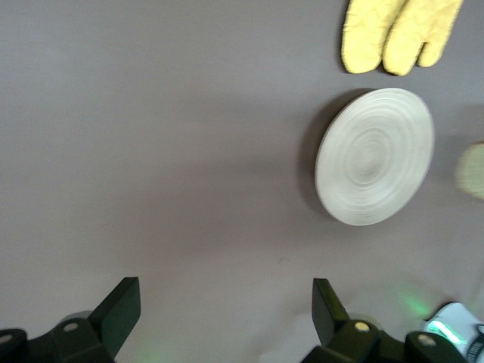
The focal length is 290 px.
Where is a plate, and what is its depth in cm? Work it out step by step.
Pixel: (373, 159)
Opposite edges: (341, 221), (407, 90)
Size in pixels = √((407 − 341)² + (221 − 90)²) = 147 px
Real size ≈ 29.6 cm
Distance = focal length × real size / size in pixels = 290 × 29.6 / 147 = 58.4 cm
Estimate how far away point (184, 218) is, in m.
0.560
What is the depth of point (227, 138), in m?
0.537
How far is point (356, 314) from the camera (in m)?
0.834
